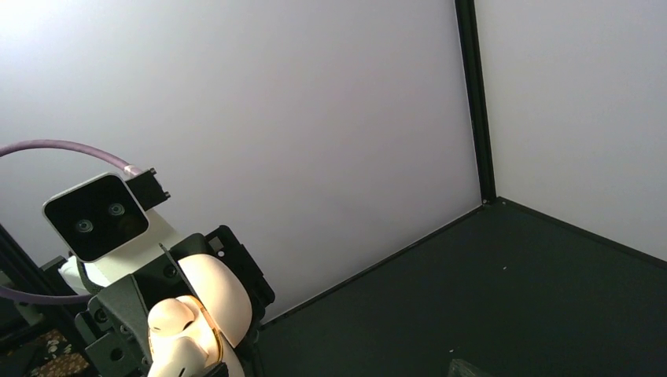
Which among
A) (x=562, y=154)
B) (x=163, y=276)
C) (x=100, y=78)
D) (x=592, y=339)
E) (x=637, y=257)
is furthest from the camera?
(x=562, y=154)

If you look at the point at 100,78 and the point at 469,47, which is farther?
the point at 469,47

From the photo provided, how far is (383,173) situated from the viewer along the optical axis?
2.694 feet

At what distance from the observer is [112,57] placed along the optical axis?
1.847ft

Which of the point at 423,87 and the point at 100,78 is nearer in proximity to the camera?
the point at 100,78

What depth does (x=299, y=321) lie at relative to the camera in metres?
0.744

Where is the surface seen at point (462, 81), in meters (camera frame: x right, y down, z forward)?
(0.324, -0.266, 0.831)

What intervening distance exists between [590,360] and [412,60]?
63.7cm

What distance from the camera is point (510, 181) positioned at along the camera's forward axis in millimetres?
871

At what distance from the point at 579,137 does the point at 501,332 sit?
40.2 centimetres

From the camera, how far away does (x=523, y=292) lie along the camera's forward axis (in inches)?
24.83

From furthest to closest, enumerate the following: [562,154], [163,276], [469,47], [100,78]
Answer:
[469,47] → [562,154] → [100,78] → [163,276]

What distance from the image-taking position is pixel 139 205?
0.683 feet

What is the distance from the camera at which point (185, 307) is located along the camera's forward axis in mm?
138

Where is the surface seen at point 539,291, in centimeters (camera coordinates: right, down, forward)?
(38.6, 18.9, 62.3)

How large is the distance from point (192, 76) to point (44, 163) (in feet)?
0.950

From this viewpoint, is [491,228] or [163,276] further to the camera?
[491,228]

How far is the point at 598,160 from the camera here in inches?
25.01

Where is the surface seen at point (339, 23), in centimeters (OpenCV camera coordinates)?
(2.0, -33.4, 68.3)

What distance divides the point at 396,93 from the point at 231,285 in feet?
2.369

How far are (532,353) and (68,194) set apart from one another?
0.628 metres

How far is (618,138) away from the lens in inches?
23.11

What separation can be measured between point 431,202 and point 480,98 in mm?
287
